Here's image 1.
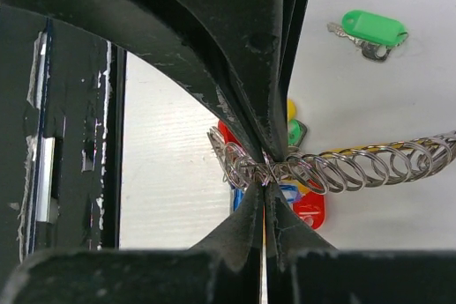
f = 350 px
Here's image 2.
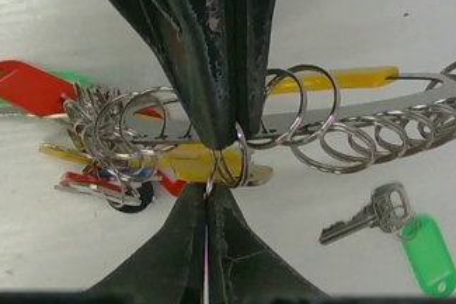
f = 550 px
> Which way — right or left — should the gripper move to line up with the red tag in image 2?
left
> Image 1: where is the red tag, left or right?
right
